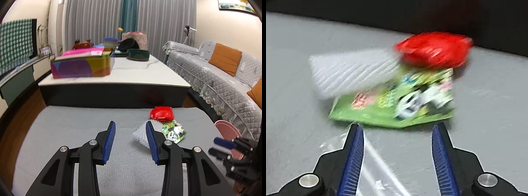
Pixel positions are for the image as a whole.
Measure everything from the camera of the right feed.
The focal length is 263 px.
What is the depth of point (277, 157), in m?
0.220
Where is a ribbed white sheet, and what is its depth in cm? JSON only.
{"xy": [350, 72], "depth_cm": 25.6}
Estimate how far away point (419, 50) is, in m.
0.282
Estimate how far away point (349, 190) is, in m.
0.078
